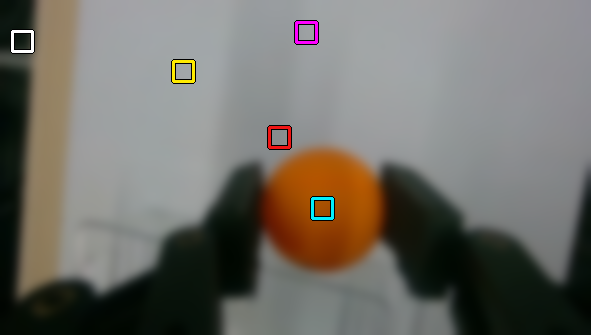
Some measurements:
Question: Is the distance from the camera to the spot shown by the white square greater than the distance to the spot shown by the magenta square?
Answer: yep

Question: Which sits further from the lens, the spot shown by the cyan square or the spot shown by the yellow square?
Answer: the spot shown by the yellow square

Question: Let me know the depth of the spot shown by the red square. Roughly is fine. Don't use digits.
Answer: twenty-nine centimetres

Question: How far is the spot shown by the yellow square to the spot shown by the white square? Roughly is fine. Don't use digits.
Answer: one hundred forty-seven centimetres

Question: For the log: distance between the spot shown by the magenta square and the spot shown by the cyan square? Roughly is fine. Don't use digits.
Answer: twenty-four centimetres

